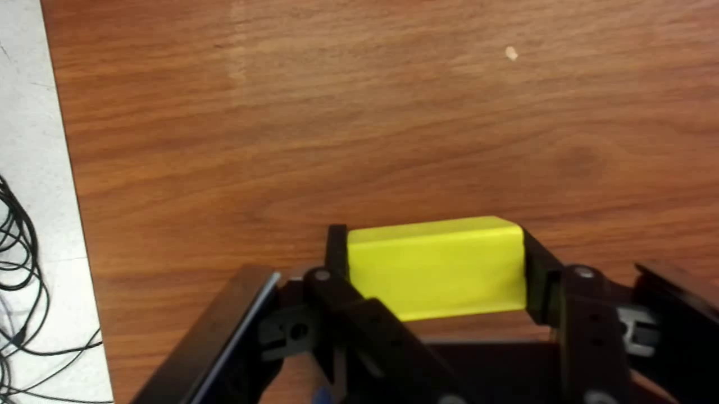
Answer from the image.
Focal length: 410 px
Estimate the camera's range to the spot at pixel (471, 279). 14.8 centimetres
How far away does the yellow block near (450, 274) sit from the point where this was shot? 14.7 centimetres
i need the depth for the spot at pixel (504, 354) 9.2 centimetres
